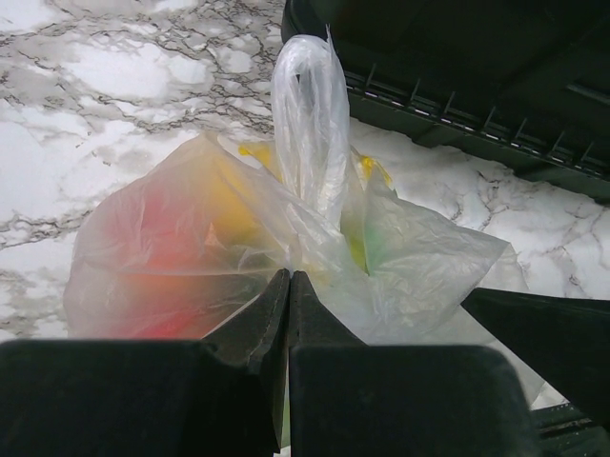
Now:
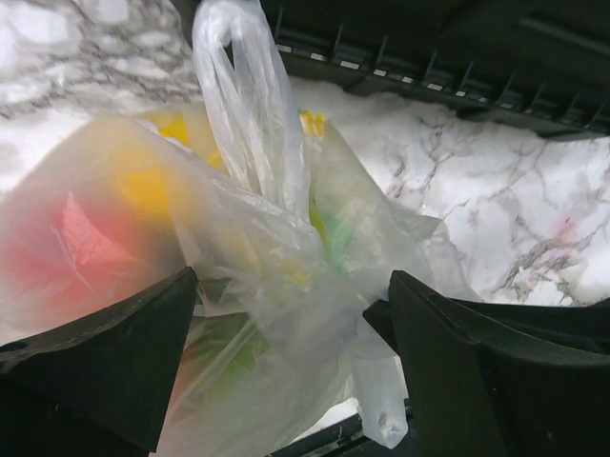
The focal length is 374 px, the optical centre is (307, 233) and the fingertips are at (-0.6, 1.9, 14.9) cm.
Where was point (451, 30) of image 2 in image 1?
[508, 91]
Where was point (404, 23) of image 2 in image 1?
[469, 83]
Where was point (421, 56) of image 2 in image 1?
[482, 110]
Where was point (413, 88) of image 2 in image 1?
[472, 138]
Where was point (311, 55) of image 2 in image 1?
[391, 102]
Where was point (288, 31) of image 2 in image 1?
[376, 82]
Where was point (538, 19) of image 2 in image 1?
[581, 86]
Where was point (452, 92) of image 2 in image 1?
[507, 143]
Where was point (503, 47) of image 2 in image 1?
[553, 108]
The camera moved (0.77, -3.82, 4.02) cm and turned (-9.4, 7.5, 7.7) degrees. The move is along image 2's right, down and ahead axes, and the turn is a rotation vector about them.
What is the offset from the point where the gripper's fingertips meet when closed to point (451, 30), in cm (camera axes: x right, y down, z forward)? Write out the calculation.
Same point in image 1: (508, 91)
Lens distortion: small
Without the rotation = (508, 91) rotated by (9.4, -7.5, -7.7) degrees = (438, 3)
Shift in y = 3 - 30 = -27 px
Pixels from centre = 3 - 233 = -230 px
Depth = (focal length * move down - pixels from centre * move ahead) / shift = (374 * (-3.82) - (-230) * 4.02) / (-27) = (-1428.68 - (-924.6)) / (-27) = -504.08 / (-27) = 18.7 cm
Right of the camera = (x - centre x) * depth / focal length = (451 - 307) * 18.7 / 374 = 7.2 cm
Down from the camera = (y - centre y) * depth / focal length = (30 - 233) * 18.7 / 374 = -10.2 cm
Offset = (right, down, depth) - fingertips = (7.2, -10.2, 18.7) - (-0.6, 1.9, 14.9) = (7.8, -12.1, 3.8) cm
Would the fingertips close on that exact spot? no
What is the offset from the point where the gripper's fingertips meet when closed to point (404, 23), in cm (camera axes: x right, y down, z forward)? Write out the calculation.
Same point in image 1: (469, 83)
Lens distortion: small
Without the rotation = (469, 83) rotated by (9.4, -7.5, -7.7) degrees = (399, -4)
Shift in y = -4 - 23 = -27 px
Pixels from centre = -4 - 233 = -237 px
Depth = (focal length * move down - pixels from centre * move ahead) / shift = (374 * (-3.82) - (-237) * 4.02) / (-27) = (-1428.68 - (-952.74)) / (-27) = -475.94 / (-27) = 17.6 cm
Right of the camera = (x - centre x) * depth / focal length = (404 - 307) * 17.6 / 374 = 4.6 cm
Down from the camera = (y - centre y) * depth / focal length = (23 - 233) * 17.6 / 374 = -9.9 cm
Offset = (right, down, depth) - fingertips = (4.6, -9.9, 17.6) - (-0.6, 1.9, 14.9) = (5.2, -11.8, 2.7) cm
Would the fingertips close on that exact spot? no
